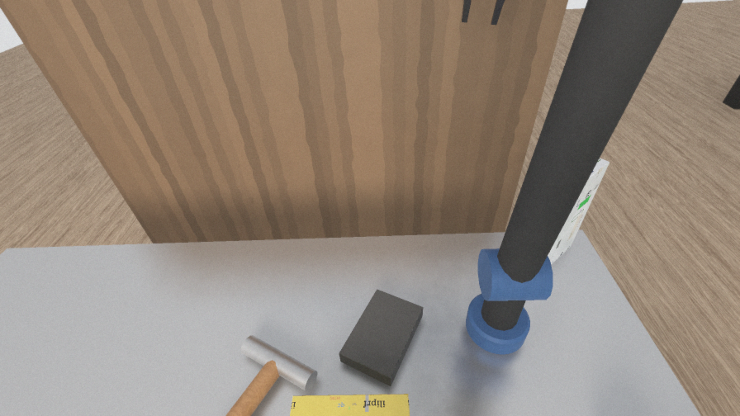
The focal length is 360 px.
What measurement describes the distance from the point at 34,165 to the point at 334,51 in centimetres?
238.3

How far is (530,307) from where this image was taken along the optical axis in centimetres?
54.1

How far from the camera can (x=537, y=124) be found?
87.30 inches

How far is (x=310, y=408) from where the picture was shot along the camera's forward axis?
381 mm

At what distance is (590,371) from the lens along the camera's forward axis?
1.528 feet

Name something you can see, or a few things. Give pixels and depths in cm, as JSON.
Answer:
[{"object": "box", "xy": [381, 337], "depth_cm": 48.9}, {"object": "hammer", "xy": [269, 375], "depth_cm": 45.9}]

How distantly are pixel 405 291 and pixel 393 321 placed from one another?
76 mm

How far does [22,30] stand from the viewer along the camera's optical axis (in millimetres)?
740

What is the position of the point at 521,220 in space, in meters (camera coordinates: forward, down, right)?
(0.348, 0.012, 0.148)

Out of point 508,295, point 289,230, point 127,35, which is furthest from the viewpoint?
point 289,230

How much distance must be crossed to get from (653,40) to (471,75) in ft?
2.034

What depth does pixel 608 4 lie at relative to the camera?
207mm

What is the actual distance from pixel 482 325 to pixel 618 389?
176 millimetres

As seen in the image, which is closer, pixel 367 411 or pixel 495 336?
pixel 367 411

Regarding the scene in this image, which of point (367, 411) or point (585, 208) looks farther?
point (585, 208)

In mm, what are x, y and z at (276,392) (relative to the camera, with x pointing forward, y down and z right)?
(465, 240, -122)

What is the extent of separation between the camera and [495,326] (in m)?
0.475

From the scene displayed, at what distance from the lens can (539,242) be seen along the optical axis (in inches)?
13.84
